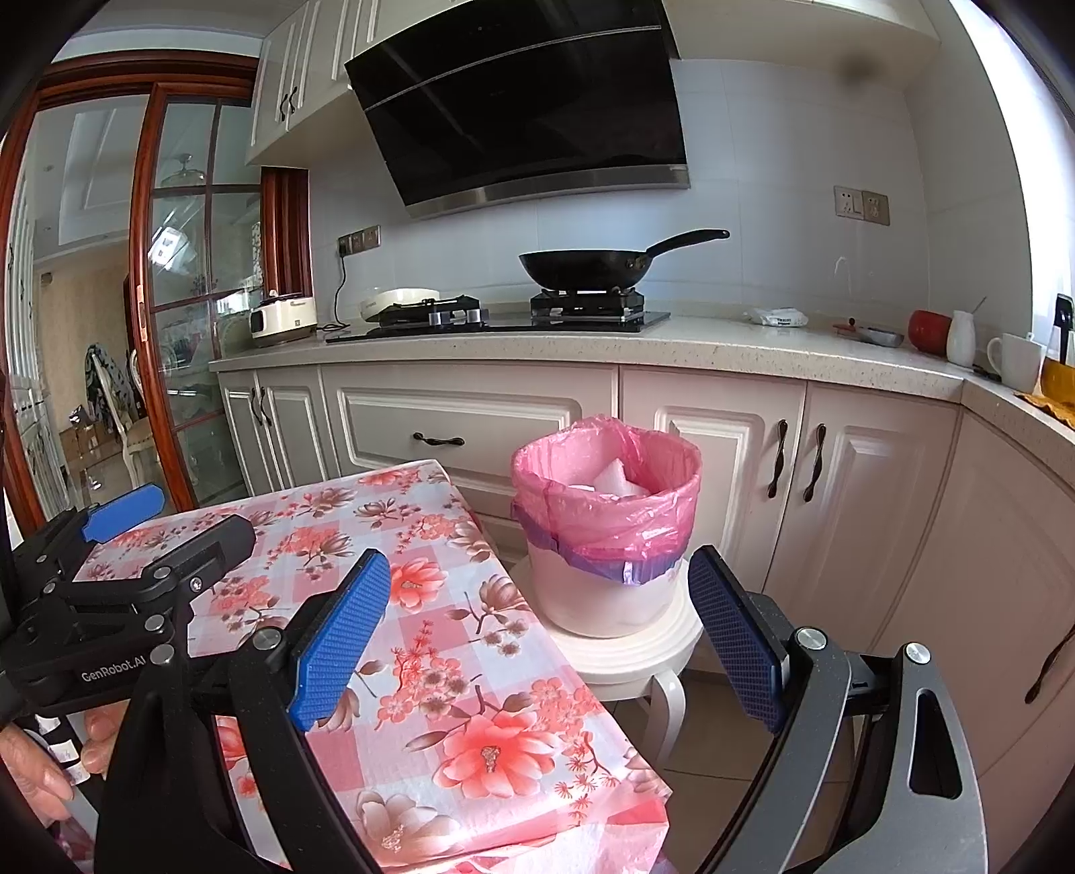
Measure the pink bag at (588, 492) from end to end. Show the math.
Physical size ≈ 21.8 cm
Endpoints: (512, 470), (693, 522)
Size in the image = √((693 - 512)² + (522 - 470)²) = 188 px
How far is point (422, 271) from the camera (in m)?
1.365
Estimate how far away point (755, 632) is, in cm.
7.7
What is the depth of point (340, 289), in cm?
155.6
